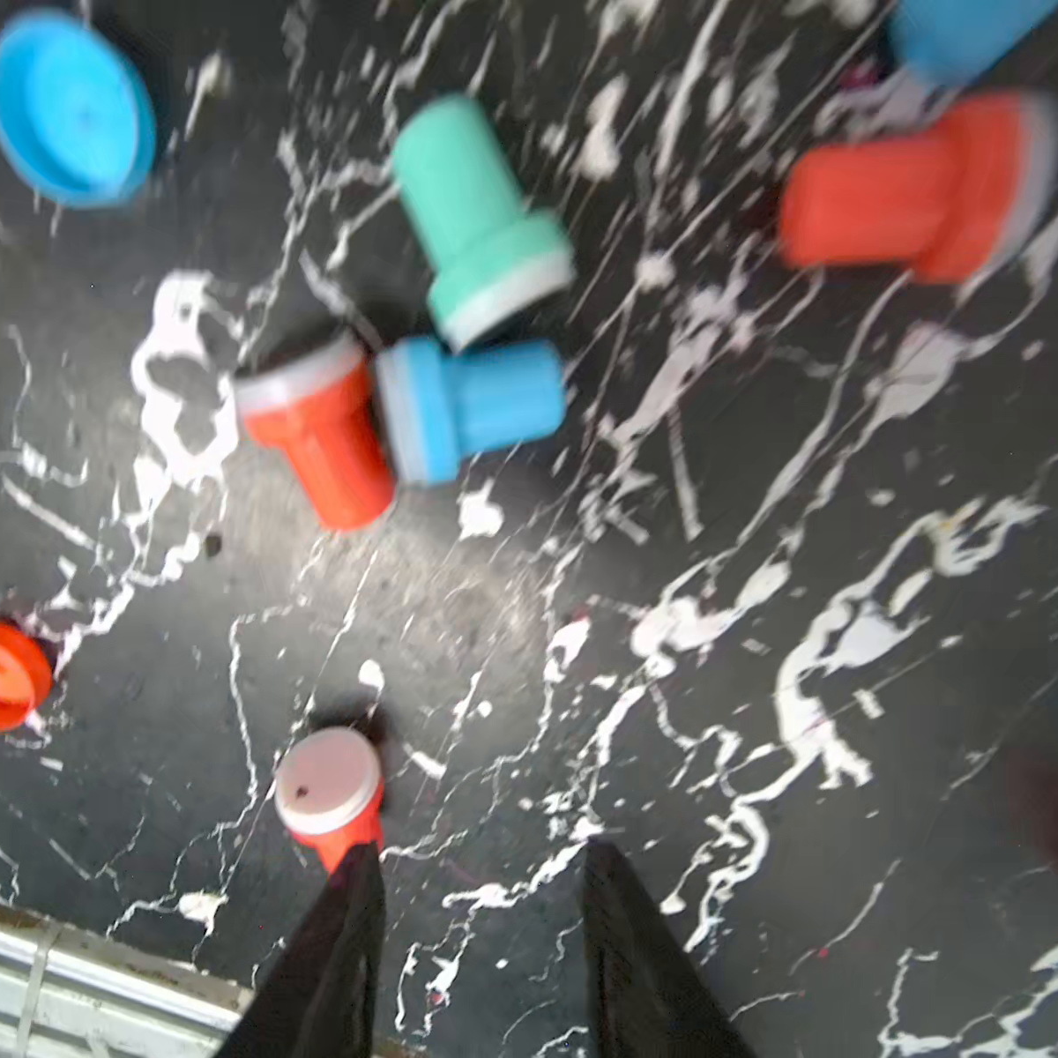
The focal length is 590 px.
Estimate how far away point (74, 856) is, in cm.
18.4
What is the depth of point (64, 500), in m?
0.142
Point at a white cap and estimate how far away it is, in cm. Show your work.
Pixel: (327, 773)
Edges: (305, 739), (347, 823)
Apparent size = √((347 − 305)² + (823 − 739)²) = 94 px
Physical size ≈ 2.4 cm
Depth = focal length × physical size ÷ apparent size = 590 × 2.4 ÷ 94 = 15.1 cm
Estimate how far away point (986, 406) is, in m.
0.129
